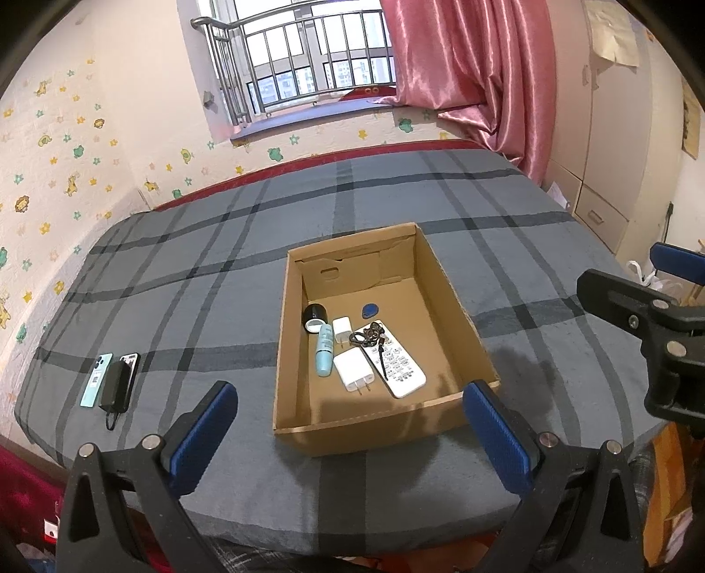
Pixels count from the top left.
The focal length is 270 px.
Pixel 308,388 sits 14.5 inches from the camera.
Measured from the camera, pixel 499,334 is 14.7 inches away.
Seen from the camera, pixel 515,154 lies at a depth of 41.8 inches.
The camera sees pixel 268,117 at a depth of 60.5 inches.
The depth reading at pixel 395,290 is 18.9 inches.
